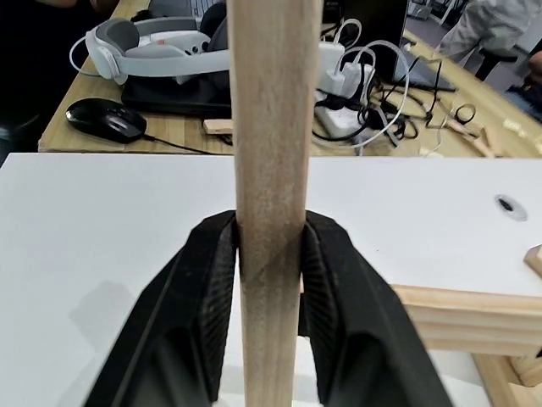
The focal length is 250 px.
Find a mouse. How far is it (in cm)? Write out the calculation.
Location: (106, 118)
Opposite edges: (101, 138), (112, 100)
Span in the image = √((112 - 101)² + (138 - 100)²) = 40 px
Real span ≈ 6.1 cm
Depth = focal length · real span / span in the image = 250 · 6.1 / 40 = 38.1 cm
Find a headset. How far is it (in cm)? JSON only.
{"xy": [152, 38], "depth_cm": 48.4}
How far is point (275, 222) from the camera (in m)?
0.082
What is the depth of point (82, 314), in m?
0.224
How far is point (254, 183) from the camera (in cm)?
7.8
